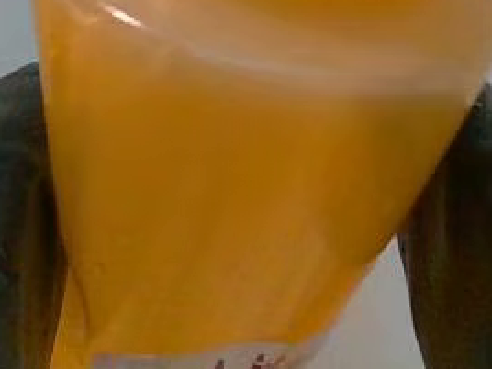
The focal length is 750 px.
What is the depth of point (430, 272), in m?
0.079
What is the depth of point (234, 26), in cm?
6.0
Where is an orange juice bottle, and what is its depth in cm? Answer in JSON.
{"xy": [270, 11], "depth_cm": 6.1}
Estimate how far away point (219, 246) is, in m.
0.072
